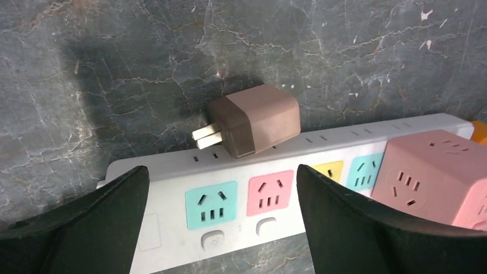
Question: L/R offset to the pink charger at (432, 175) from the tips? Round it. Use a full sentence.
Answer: Taken left-right from the claw, the pink charger at (432, 175) is located 14 cm right.

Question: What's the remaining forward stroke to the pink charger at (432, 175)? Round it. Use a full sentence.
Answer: In the pointing direction, the distance still to close between the jaws and the pink charger at (432, 175) is 1 cm.

